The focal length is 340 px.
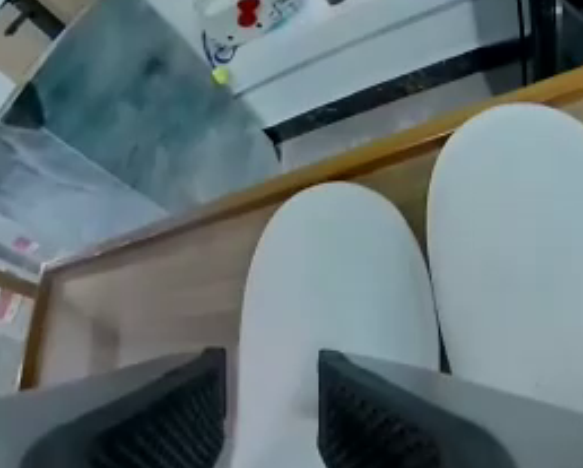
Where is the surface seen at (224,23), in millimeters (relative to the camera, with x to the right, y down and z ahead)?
(-197, -630, 890)

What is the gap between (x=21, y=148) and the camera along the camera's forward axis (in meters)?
0.517

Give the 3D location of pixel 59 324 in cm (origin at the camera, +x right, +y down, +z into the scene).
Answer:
(-25.1, 10.6, 32.7)

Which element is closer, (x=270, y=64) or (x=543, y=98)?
(x=543, y=98)

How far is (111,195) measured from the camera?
65.6 centimetres

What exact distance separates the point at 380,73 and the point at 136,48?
28.66 inches

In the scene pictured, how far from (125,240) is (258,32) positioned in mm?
899

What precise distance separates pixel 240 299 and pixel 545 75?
26.06 inches

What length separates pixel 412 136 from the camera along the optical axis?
177mm

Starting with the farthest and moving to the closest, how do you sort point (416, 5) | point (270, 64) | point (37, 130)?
point (270, 64) → point (416, 5) → point (37, 130)

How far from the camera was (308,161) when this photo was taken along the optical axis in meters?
1.210

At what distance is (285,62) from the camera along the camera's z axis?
968 mm

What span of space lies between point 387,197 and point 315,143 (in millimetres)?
1076

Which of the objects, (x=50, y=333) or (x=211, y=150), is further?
(x=211, y=150)

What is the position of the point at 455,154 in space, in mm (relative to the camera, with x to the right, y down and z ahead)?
(76, -35, 147)

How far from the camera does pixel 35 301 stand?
352 millimetres

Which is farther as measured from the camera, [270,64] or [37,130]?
[270,64]

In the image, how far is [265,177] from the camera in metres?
1.146

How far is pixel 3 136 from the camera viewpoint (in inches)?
19.23

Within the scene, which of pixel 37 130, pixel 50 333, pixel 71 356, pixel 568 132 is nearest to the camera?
pixel 568 132

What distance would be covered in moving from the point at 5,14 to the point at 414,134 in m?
1.261

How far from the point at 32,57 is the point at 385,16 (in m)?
1.149

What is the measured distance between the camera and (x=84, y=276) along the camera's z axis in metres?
0.330
